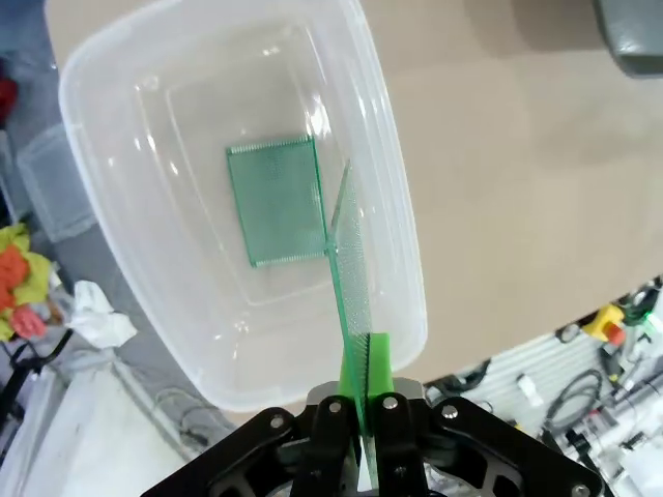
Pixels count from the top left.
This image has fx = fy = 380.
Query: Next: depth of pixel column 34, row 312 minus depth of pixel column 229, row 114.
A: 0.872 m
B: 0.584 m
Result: A
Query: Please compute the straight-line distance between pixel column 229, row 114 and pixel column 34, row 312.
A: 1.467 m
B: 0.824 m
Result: A
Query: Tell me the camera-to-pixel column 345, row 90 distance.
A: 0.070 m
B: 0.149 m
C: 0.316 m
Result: C
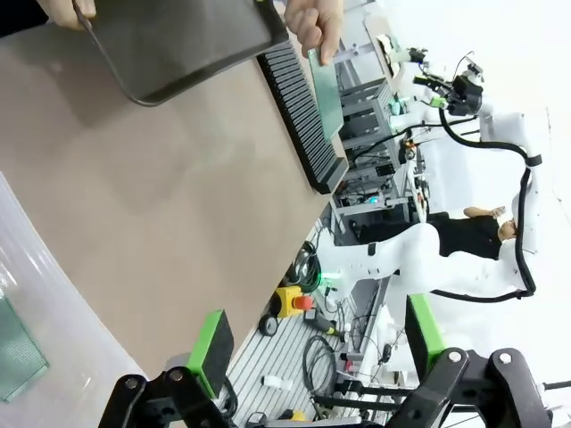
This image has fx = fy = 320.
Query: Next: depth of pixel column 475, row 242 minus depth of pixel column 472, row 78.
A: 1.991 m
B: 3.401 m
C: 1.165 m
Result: A
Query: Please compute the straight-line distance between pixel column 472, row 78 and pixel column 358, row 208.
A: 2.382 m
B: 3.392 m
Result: A
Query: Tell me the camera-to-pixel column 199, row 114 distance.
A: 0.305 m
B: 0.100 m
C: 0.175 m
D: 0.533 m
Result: D
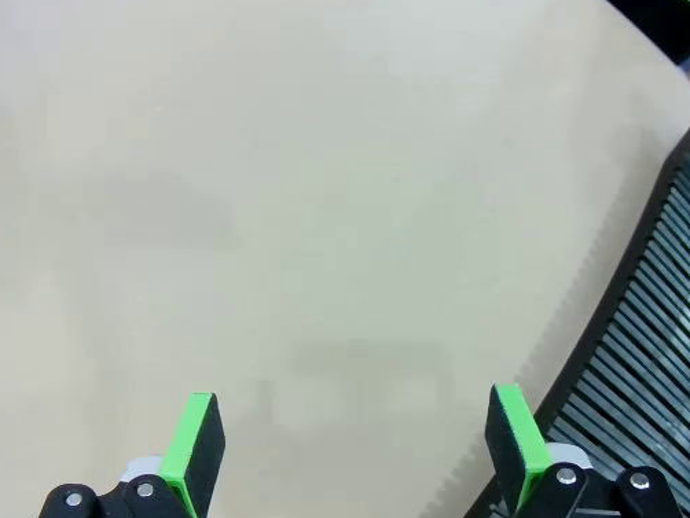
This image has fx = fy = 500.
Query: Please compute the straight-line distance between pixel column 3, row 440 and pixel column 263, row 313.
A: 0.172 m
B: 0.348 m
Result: A
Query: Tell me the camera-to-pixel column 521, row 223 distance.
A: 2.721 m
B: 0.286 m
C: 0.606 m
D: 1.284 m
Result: B
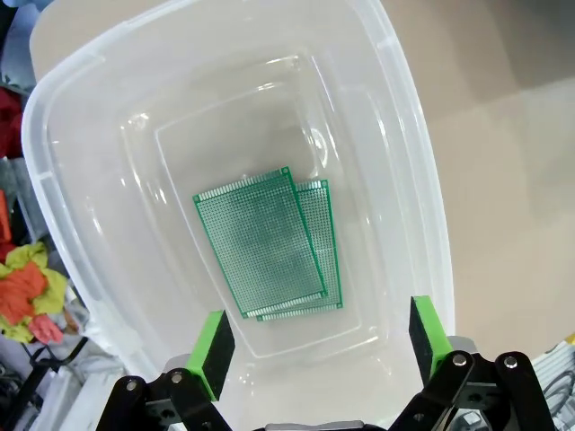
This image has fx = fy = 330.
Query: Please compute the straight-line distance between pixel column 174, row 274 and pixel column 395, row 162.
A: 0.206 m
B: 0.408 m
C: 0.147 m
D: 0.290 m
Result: A
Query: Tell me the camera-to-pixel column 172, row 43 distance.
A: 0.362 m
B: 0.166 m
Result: B
